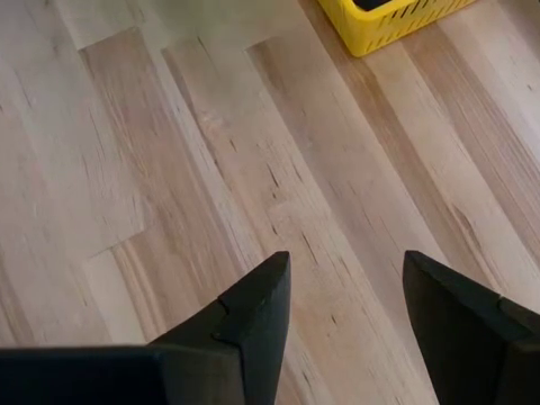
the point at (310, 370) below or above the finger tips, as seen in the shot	below
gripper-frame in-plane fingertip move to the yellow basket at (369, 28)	1 in to the right, 3 in up
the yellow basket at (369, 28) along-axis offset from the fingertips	4 in
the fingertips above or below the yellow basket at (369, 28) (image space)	below
